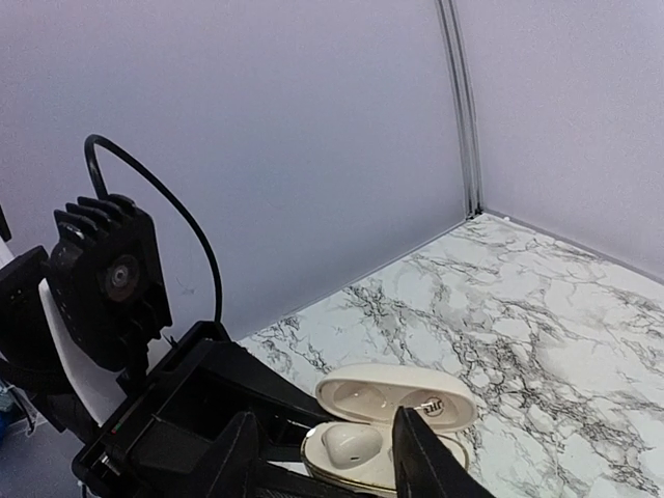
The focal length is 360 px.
- Please compare the surface at (218, 42) and the surface at (604, 426) and say which is nearer to the camera. Answer in JSON.
- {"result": "surface at (604, 426)"}
- So how far is the surface at (165, 18) from the surface at (359, 477) in cm? Roughly is fine. Answer in JSON.
- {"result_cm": 57}
- How far is the surface at (604, 426) from the surface at (389, 252) in cm? Roughly is fine. Answer in JSON.
- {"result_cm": 53}
- Tell me how far into the scene the surface at (411, 169) sits, measured from the camera. Give it in cm. Roughly is fine. Answer in JSON.
- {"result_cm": 70}
- Tell me if the surface at (359, 477) is beyond 4 cm from the camera. Answer in JSON.
- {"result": true}
- Estimate the distance that separates the surface at (218, 42) and the surface at (408, 338). Give it in cm. Roughly is fine. Answer in JSON.
- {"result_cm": 51}
- For this photo, is the surface at (389, 252) or the surface at (408, 338) closer to the camera? Answer in JSON.
- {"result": "surface at (408, 338)"}
